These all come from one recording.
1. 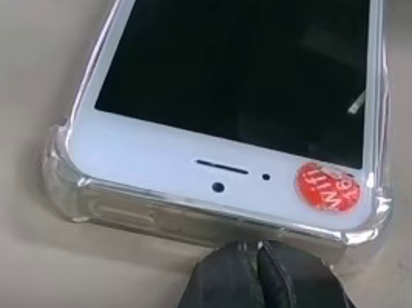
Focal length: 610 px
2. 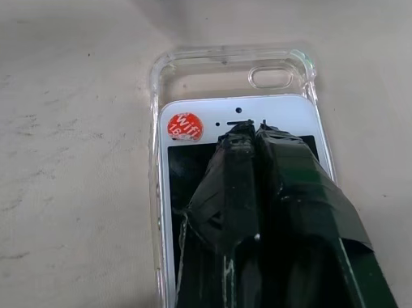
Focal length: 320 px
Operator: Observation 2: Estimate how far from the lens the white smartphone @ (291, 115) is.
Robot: 10.9 cm or so.
